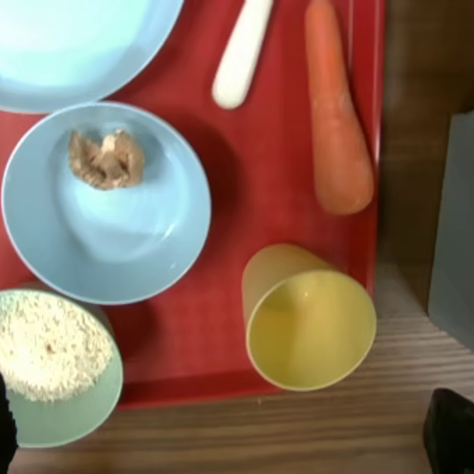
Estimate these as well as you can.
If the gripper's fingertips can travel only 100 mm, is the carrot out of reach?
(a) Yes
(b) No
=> (a) Yes
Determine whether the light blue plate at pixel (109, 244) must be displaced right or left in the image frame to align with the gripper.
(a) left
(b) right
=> (b) right
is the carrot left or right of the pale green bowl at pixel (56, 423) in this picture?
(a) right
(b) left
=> (a) right
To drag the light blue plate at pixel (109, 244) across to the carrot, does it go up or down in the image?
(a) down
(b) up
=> (b) up
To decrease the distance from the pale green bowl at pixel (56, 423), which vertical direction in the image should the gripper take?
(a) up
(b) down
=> (b) down
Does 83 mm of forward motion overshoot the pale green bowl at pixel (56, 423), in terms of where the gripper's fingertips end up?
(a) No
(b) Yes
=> (a) No
